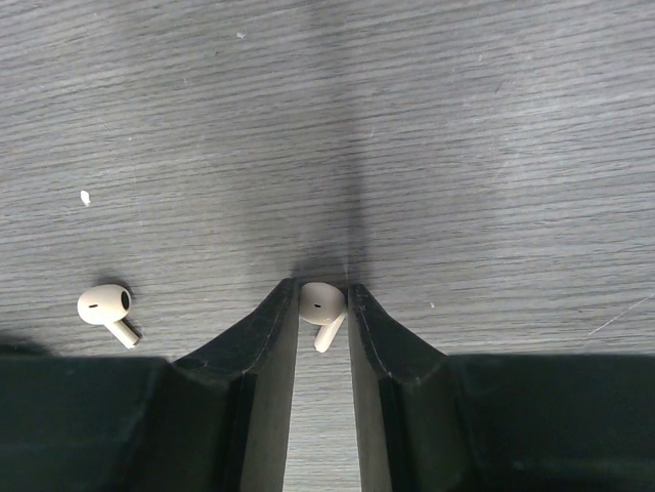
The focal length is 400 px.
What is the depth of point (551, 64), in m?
0.112
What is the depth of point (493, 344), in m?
0.154
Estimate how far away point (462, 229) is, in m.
0.136
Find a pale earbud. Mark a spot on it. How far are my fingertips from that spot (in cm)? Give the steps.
Where the fingertips would meet: at (321, 294), depth ≈ 14.9 cm
Pale earbud: at (103, 304), depth ≈ 15.1 cm
Ahead = object depth - fingertip depth = 15.1 - 14.9 = 0.2 cm
Right of the fingertips ≈ -8.3 cm
Down from the fingertips ≈ 0.5 cm
Straight-line distance = √(ahead² + right² + down²) = √(0.2² + (-8.3)² + 0.5²) = 8.3 cm
